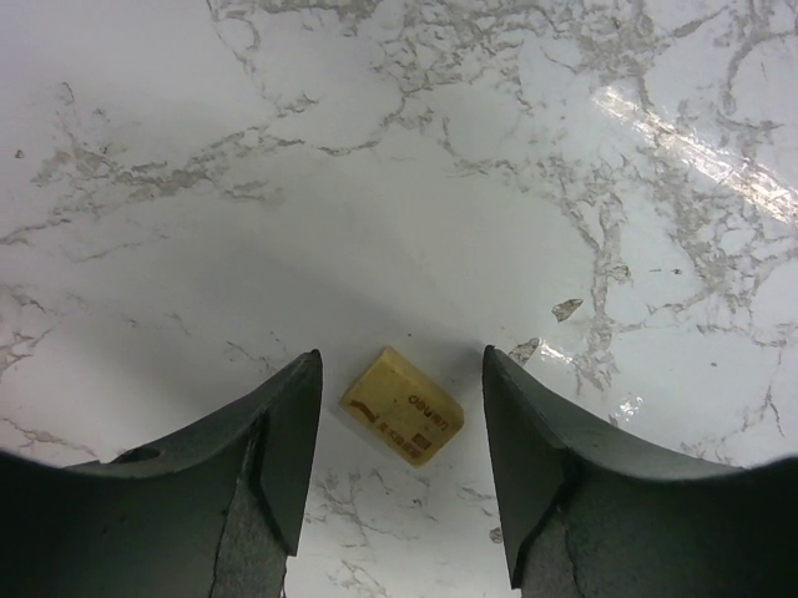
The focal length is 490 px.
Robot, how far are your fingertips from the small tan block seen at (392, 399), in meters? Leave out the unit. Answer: 0.012
